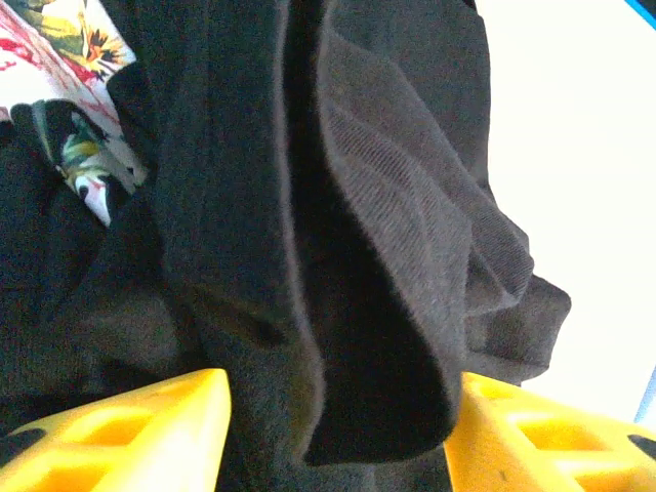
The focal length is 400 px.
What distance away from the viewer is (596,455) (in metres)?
0.058

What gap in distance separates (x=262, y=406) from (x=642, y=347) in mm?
260

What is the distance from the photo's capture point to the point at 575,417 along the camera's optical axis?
0.222ft

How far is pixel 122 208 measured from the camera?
10.2 centimetres

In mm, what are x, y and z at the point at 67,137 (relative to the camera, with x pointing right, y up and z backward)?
(-70, 29, -106)

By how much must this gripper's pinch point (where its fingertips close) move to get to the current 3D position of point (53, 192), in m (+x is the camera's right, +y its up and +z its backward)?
(-0.072, 0.048, -0.009)

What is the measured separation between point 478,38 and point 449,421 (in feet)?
0.908

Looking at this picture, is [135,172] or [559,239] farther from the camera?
[559,239]

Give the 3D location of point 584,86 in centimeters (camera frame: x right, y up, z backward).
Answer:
(23.1, 14.3, -35.6)

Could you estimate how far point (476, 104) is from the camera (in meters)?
0.253

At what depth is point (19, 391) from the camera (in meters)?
0.081

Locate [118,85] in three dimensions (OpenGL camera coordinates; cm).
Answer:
(-8.0, 6.1, -15.0)

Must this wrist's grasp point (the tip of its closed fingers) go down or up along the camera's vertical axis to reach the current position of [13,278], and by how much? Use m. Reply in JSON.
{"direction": "up", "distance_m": 0.027}

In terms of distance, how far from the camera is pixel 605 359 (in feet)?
0.757

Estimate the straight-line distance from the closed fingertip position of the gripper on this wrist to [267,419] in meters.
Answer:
0.017

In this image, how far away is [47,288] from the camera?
0.088 meters

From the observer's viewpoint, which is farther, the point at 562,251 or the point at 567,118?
the point at 567,118

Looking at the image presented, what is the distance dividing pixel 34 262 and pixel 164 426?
0.056 metres

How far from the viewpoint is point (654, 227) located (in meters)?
0.303

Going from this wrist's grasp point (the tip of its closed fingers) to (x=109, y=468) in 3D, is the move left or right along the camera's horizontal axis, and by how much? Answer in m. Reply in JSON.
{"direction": "left", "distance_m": 0.033}

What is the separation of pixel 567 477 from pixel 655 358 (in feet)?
0.845

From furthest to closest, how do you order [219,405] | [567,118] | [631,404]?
[567,118], [631,404], [219,405]

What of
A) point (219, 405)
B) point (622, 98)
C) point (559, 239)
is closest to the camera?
point (219, 405)

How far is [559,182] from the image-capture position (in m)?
0.285

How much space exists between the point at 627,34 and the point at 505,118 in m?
0.281

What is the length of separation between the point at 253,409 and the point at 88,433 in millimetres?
38

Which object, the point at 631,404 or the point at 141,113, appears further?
the point at 631,404
